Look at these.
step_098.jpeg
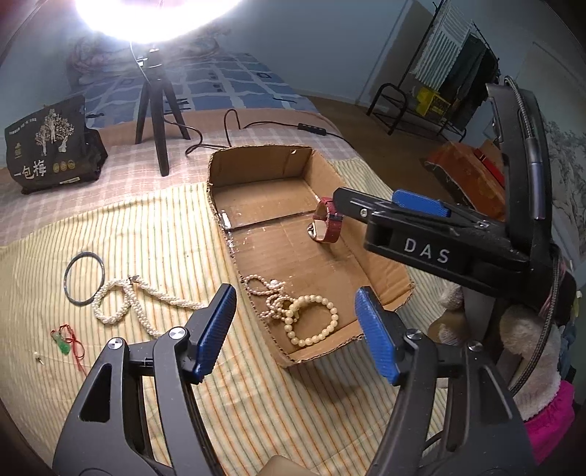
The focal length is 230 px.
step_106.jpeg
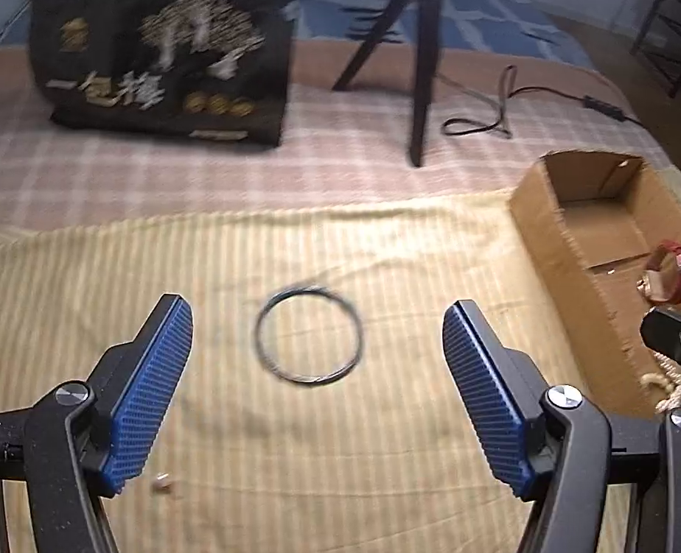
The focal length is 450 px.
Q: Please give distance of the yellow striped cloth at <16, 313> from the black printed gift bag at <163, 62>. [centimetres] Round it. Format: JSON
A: {"result_cm": 22}
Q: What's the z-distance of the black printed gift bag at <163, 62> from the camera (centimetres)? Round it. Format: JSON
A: {"result_cm": 31}
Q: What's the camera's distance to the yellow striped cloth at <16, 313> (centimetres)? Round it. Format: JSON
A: {"result_cm": 25}
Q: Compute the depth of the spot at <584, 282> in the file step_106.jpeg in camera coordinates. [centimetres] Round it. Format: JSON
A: {"result_cm": 29}
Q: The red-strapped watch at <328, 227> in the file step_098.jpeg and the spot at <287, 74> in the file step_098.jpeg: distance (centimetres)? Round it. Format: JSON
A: {"result_cm": 169}
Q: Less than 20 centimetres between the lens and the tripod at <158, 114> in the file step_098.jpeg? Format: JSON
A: {"result": false}
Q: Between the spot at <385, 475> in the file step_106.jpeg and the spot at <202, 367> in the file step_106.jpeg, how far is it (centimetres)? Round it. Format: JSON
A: {"result_cm": 13}
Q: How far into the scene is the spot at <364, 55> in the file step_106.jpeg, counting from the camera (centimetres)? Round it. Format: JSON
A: {"result_cm": 41}
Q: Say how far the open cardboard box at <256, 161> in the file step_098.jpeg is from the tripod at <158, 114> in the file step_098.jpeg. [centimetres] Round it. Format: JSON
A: {"result_cm": 18}
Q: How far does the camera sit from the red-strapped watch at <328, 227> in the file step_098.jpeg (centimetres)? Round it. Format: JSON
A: {"result_cm": 26}
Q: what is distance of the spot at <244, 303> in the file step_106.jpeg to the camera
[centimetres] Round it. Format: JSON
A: {"result_cm": 30}
